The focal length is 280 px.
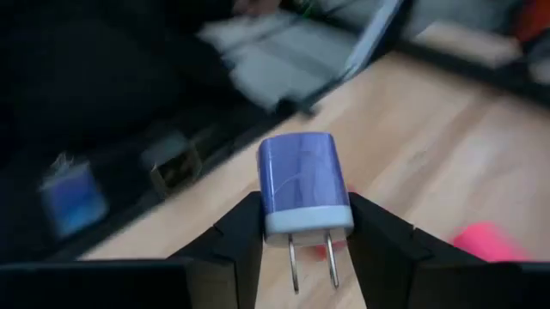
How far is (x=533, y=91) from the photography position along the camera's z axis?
38.3 cm

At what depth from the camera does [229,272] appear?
0.056 meters

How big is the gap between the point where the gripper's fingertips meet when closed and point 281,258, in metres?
0.154

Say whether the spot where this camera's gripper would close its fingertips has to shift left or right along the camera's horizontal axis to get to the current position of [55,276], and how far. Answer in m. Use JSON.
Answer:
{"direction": "left", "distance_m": 0.038}

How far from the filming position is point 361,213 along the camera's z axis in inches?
3.30

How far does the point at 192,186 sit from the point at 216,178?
0.027 m

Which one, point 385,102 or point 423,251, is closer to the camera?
point 423,251

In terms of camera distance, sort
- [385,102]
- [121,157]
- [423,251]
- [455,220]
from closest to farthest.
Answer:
1. [423,251]
2. [455,220]
3. [121,157]
4. [385,102]

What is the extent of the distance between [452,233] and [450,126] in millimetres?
169

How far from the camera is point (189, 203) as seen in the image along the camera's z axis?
0.939 feet

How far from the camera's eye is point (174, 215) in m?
0.276

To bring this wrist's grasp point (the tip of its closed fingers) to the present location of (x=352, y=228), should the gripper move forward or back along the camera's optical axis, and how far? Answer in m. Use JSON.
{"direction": "back", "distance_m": 0.023}

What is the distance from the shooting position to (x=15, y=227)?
280 mm

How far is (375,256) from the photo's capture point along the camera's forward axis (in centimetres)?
7.5

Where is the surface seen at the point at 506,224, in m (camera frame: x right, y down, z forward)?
(0.222, 0.066, 0.266)

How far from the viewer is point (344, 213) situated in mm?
85

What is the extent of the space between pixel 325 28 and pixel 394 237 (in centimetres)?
57.5

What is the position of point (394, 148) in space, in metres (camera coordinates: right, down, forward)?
(0.145, -0.010, 0.341)

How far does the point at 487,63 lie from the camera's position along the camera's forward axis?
0.449m

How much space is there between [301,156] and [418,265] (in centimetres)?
4.7

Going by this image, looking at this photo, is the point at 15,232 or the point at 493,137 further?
the point at 493,137

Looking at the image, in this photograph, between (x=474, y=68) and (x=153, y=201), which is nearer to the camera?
(x=153, y=201)

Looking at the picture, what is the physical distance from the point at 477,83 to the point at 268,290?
435 mm

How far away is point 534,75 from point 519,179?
19.8 centimetres

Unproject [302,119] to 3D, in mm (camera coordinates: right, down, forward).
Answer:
(35, -50, 380)

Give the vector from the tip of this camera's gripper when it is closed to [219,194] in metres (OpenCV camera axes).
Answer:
(-0.070, 0.022, 0.186)

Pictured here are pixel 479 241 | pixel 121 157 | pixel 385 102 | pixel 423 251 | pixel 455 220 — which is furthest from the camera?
pixel 385 102
